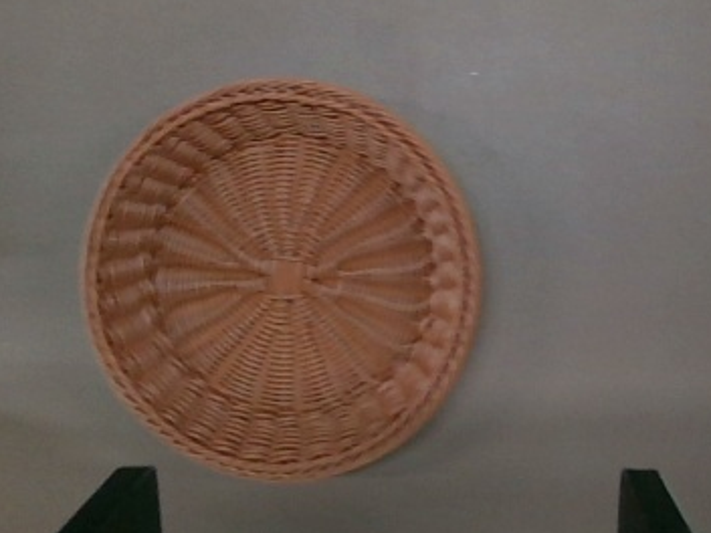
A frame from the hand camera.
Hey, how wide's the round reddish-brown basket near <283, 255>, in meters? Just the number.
0.289

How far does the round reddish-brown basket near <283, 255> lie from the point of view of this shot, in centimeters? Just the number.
60.7

